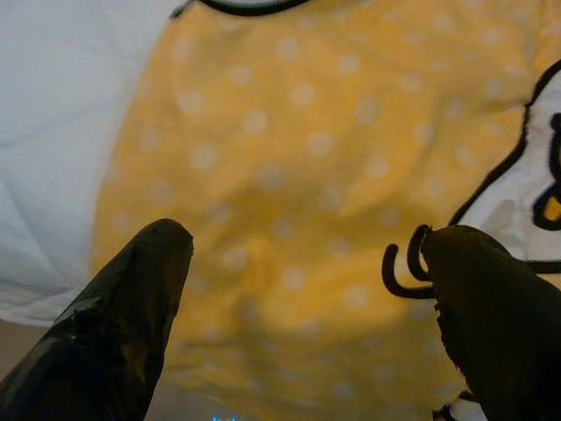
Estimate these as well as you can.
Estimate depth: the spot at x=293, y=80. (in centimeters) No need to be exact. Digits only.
17

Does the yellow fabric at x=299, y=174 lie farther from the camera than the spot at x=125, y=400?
yes

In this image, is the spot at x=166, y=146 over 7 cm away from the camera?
yes

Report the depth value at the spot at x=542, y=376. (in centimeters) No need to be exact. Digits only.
6

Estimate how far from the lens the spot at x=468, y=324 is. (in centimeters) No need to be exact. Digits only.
8

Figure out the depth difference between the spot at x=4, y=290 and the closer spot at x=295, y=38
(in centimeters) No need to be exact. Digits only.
5

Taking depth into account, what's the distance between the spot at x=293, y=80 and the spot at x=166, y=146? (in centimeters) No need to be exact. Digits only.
7

